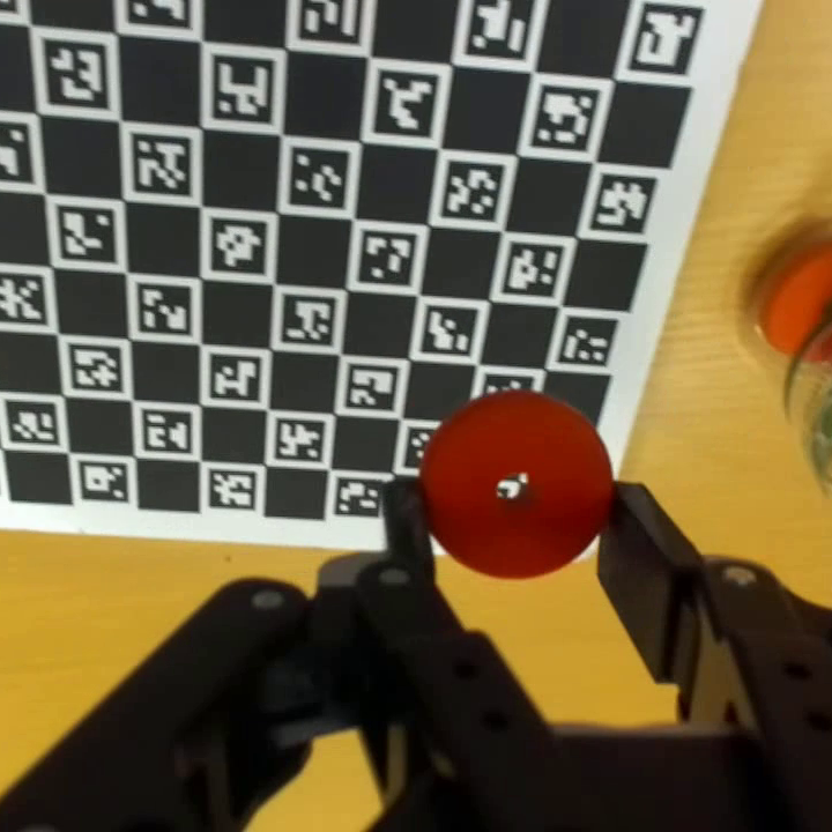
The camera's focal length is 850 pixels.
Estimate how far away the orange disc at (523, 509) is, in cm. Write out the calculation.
Actual size ~ 3.5 cm
Opposite edges: (496, 393), (539, 574)
Apparent size = sqrt((539 - 496)**2 + (574 - 393)**2) = 186 px
Distance from the camera = focal length * actual size / apparent size = 850 * 3.5 / 186 = 16.0 cm
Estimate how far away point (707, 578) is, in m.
0.126
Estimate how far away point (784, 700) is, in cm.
9.2
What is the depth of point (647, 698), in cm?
35.8
